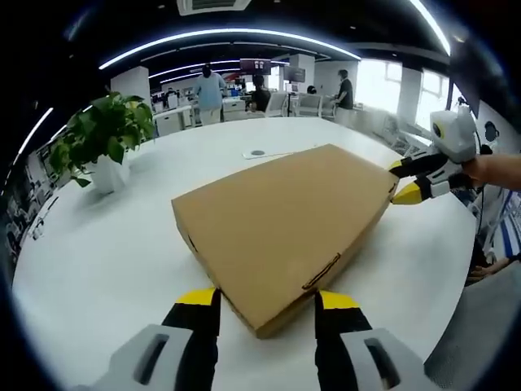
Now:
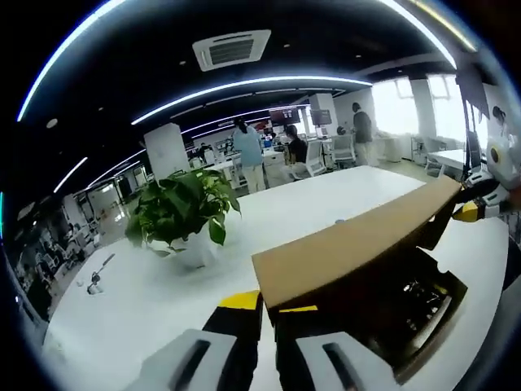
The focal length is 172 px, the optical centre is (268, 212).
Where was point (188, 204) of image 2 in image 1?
[94, 123]
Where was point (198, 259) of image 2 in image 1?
[109, 185]
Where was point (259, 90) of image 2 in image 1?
[237, 40]
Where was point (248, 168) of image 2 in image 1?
[206, 112]
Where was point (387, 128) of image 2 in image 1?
[363, 101]
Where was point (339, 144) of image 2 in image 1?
[306, 102]
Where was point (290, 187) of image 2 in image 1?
[229, 125]
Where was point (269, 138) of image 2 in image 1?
[239, 88]
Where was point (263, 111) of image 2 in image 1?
[237, 62]
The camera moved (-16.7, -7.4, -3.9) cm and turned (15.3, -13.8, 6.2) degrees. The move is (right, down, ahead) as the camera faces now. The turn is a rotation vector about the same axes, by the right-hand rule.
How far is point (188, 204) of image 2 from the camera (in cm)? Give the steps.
In image 1: (94, 123)
Lens distortion: too large to triangulate
Depth by eye: about 36.0 cm
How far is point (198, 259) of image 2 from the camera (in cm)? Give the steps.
In image 1: (109, 185)
Lens distortion: too large to triangulate
Depth by eye: about 48.3 cm
